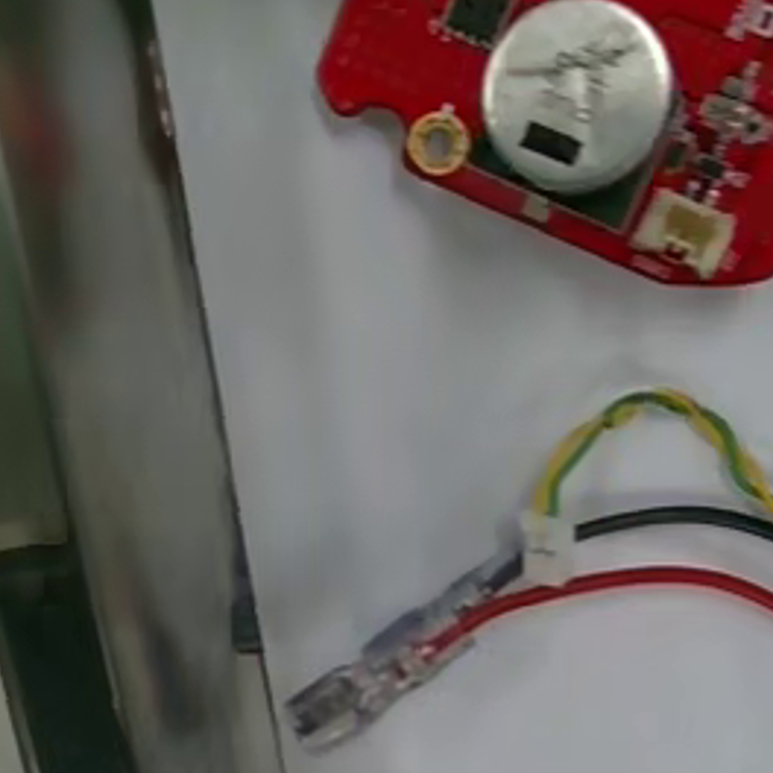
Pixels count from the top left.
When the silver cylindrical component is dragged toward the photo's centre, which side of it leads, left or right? left
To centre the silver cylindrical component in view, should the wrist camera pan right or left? right
